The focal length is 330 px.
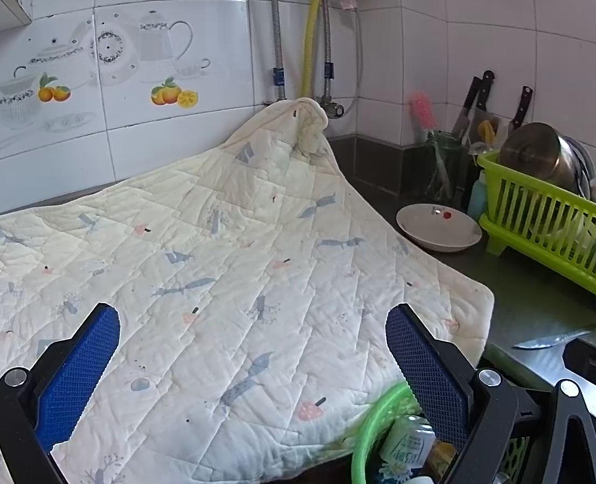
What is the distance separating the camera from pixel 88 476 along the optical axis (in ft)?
0.707

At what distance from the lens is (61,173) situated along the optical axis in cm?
51.0

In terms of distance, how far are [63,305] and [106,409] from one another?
221 millimetres

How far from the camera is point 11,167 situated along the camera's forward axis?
0.438 metres

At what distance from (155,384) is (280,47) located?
0.669m

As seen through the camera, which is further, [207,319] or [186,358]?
[207,319]

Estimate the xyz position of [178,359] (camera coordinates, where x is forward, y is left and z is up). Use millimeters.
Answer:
(370, 142, -147)

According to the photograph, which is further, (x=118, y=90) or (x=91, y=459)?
(x=118, y=90)

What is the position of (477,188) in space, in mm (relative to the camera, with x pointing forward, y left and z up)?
(667, -410, 111)

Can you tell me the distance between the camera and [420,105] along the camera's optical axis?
72.8cm

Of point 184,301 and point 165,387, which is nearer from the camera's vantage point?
point 165,387

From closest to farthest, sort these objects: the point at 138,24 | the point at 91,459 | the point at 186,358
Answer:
the point at 91,459, the point at 186,358, the point at 138,24

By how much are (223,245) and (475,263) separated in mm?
475

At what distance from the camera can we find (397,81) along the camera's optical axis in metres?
0.729

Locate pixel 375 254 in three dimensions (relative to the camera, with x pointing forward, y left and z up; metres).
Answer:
(0.575, -0.137, -0.024)

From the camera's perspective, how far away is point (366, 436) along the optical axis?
0.327 metres

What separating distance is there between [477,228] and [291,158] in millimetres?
418

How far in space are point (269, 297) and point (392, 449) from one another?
28.2cm

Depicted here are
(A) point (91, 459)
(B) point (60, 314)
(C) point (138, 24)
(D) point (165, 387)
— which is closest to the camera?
(A) point (91, 459)

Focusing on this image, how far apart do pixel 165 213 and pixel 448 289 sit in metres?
0.534

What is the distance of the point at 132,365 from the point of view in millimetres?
351

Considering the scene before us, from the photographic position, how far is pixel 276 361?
38.0 centimetres

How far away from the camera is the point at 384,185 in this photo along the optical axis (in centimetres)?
86.0
